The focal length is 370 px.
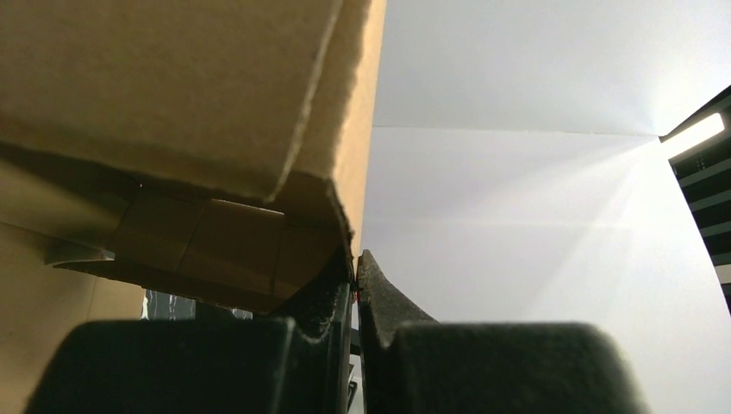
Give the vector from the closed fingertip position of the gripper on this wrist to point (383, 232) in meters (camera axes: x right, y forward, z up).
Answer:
(0.056, 0.675, -0.030)

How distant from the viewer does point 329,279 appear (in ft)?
0.352

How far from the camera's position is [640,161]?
865 millimetres

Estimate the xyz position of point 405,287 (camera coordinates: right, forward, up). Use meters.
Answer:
(0.098, 0.783, -0.161)

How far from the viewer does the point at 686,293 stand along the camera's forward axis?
0.753m

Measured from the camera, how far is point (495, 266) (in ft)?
2.604

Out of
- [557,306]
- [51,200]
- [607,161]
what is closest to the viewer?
[51,200]

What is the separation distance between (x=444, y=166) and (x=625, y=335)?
501 millimetres

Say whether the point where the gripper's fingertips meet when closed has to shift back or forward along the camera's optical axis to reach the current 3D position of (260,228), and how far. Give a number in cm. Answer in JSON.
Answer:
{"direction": "forward", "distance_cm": 8.2}

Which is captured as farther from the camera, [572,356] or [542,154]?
[542,154]

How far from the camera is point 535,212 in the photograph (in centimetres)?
83.0

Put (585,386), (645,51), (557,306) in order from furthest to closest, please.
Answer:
(557,306)
(645,51)
(585,386)

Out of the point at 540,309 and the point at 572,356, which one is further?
the point at 540,309

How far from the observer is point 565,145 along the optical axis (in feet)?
2.904

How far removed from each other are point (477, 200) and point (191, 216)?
2.352 feet

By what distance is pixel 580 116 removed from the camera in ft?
2.729

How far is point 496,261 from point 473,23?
1.539ft

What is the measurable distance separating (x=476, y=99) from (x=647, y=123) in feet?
1.368

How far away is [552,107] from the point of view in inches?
31.72

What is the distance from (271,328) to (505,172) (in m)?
0.909

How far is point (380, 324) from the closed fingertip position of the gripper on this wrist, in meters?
0.075

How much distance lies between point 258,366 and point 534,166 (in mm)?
944

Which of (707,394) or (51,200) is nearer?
(51,200)

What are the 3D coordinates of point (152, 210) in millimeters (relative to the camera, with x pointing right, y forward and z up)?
(-133, 239, 0)

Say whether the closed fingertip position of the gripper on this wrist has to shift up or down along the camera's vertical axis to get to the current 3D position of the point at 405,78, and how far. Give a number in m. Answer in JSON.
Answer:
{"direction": "up", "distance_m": 0.281}

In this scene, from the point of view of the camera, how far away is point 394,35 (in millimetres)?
632

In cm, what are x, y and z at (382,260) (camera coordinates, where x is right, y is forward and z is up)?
(5.1, 80.4, -10.6)
